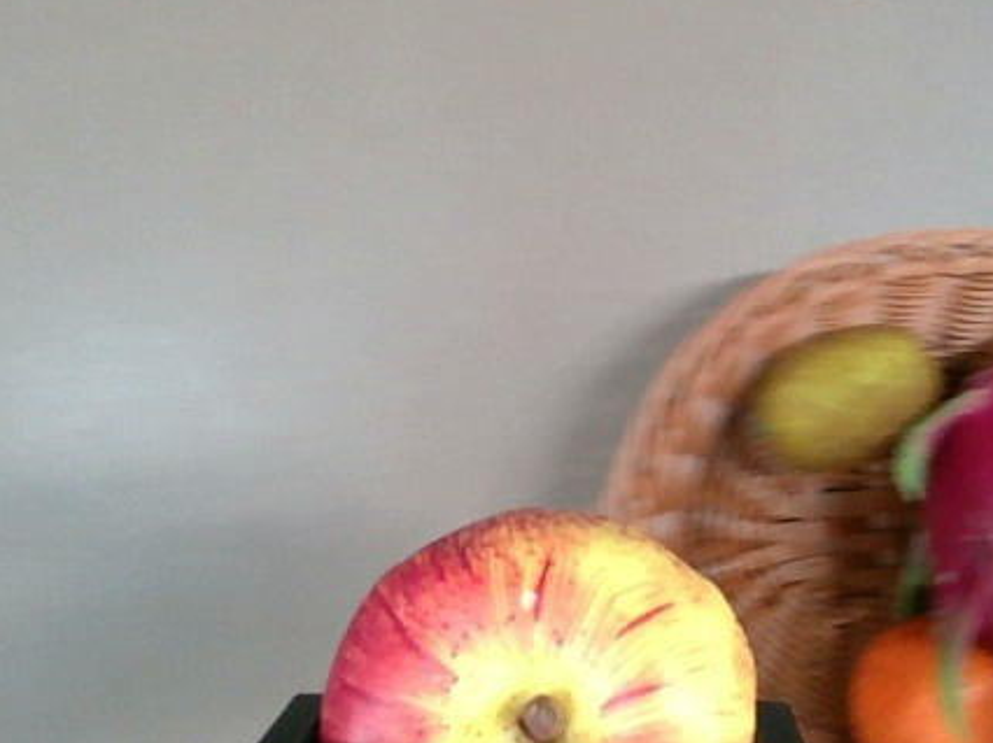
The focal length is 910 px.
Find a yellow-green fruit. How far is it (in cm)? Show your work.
Pixel: (835, 399)
Opposite edges: (779, 456), (905, 329)
Apparent span = sqrt((905 - 779)**2 + (456 - 329)**2) = 179 px
Real span ~ 6.7 cm
Distance from the camera = focal length * real span / apparent span = 910 * 6.7 / 179 = 34.1 cm
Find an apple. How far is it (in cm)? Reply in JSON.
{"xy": [539, 697], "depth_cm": 13.0}
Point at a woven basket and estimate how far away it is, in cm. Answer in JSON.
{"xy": [805, 550], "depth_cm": 36.8}
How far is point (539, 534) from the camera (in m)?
0.141
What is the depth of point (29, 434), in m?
0.381
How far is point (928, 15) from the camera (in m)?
0.378
